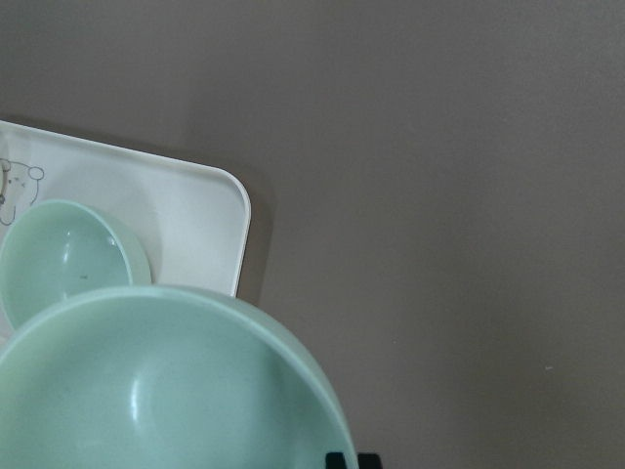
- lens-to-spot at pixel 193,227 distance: 37.7cm.
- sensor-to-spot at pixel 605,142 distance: 29.0cm.
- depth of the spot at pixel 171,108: 37.9cm.
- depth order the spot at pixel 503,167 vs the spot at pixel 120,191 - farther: The spot at pixel 120,191.
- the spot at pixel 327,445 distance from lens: 18.6cm.
